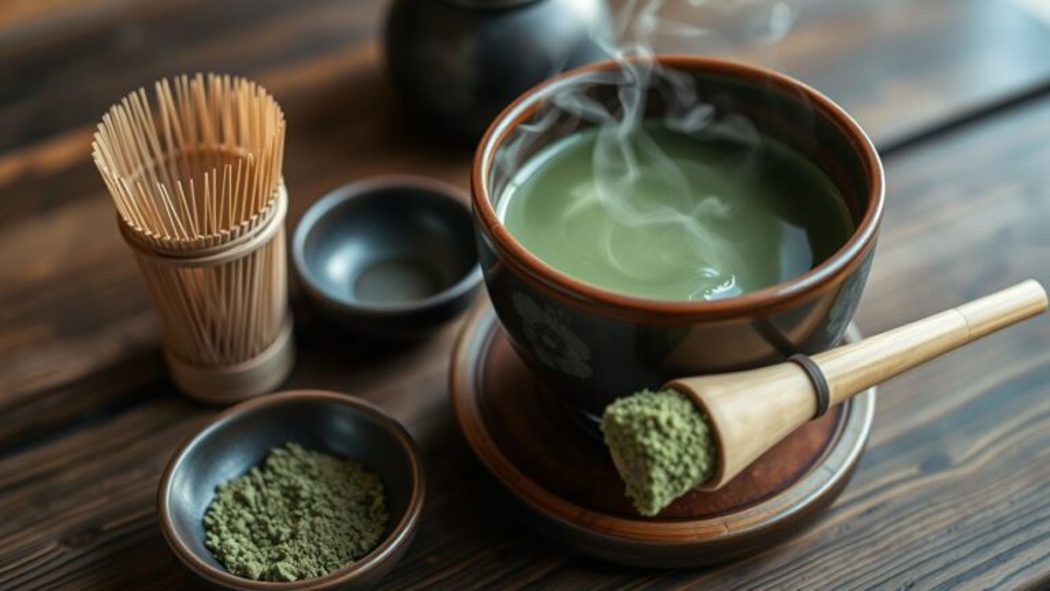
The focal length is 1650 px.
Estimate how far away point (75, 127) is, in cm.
62.9
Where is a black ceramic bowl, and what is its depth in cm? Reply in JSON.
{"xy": [388, 255], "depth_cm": 57.9}
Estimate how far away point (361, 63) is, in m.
0.669
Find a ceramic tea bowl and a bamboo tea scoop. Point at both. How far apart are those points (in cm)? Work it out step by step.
Ceramic tea bowl: pixel (673, 331), depth ≈ 43.9 cm
Bamboo tea scoop: pixel (804, 391), depth ≈ 45.0 cm
Difference across the image ≈ 4.1 cm
Depth difference = 45.0 - 43.9 = 1.1 cm
Total distance = sqrt(difference across the image^2 + depth difference^2) = sqrt(4.1^2 + 1.1^2) = 4.2 cm
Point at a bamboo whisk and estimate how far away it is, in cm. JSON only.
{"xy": [205, 227], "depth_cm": 49.5}
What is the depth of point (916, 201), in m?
0.592
